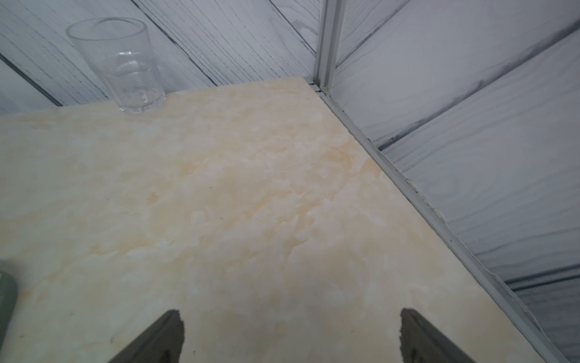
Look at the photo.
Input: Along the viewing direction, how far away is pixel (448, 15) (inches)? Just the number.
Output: 9.2
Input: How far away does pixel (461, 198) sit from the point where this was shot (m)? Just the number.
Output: 0.262
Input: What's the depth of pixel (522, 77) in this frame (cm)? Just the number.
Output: 19.1
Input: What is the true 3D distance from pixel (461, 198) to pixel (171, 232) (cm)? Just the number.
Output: 32.6
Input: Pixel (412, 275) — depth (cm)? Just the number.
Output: 19.6
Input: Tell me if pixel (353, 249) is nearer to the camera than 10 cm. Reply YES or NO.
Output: NO.
